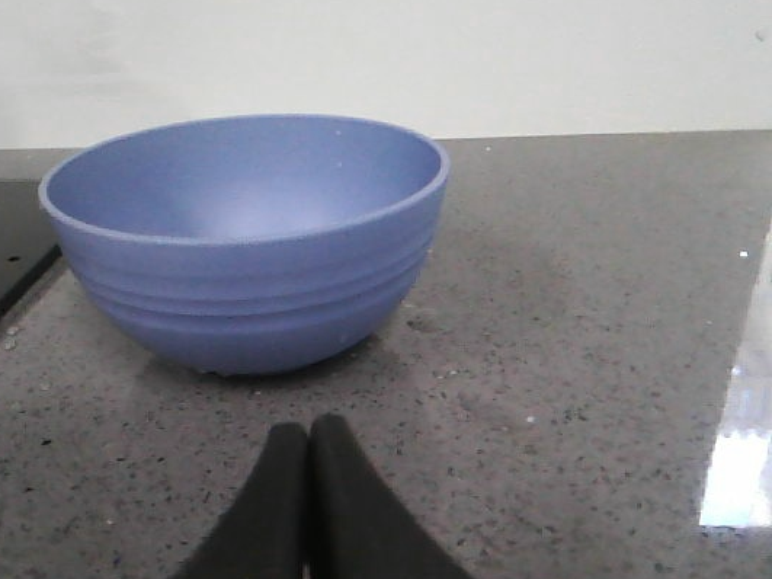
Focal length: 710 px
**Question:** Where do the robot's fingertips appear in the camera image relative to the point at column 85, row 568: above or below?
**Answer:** above

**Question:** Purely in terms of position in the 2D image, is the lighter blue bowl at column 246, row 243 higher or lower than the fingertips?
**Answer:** higher

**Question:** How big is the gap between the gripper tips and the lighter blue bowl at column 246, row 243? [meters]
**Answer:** 0.097 metres

